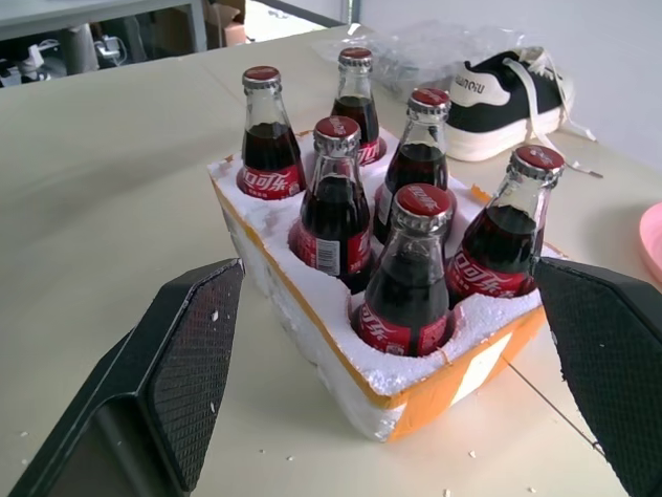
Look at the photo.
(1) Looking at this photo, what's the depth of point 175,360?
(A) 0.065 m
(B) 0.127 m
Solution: A
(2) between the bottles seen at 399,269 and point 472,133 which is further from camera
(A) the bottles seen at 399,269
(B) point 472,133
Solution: B
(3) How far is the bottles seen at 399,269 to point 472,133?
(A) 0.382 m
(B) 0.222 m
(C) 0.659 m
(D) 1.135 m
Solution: A
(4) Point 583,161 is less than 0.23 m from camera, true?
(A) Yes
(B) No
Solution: B
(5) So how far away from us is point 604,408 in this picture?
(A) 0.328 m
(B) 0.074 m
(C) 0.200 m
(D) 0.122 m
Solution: B
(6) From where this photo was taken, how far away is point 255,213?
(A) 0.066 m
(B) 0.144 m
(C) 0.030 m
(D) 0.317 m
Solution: D
